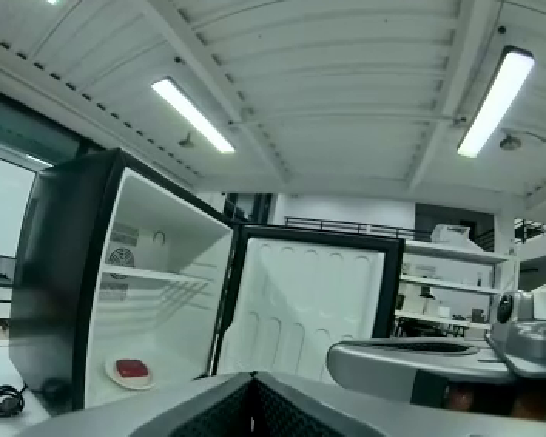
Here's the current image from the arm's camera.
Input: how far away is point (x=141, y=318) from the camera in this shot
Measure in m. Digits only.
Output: 0.57
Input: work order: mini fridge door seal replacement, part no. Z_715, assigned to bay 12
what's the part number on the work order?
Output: the part number is Z_715.
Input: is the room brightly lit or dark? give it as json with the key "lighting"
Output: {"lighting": "brightly lit"}
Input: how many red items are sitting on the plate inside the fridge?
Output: there's one red item on the plate.
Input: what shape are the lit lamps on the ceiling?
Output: they're long, narrow rectangles.
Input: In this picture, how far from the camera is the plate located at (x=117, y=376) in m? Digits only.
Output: 0.38
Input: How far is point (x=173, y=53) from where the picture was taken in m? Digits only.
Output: 1.82
